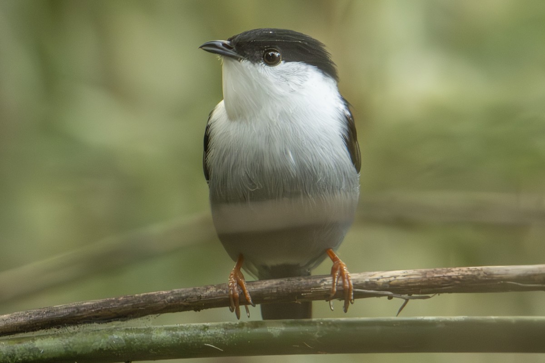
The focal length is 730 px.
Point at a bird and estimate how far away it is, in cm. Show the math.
Position in the image: (280, 163)
Edge pixels: (273, 28), (289, 318)
Span in pixels = √((289 − 273)² + (318 − 28)²) = 290 px
Real span ≈ 9.0 cm
Depth = focal length × real span ÷ span in pixels = 730 × 9.0 ÷ 290 = 22.7 cm
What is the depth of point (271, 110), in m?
0.224
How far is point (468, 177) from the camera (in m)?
0.185
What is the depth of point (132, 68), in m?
0.235
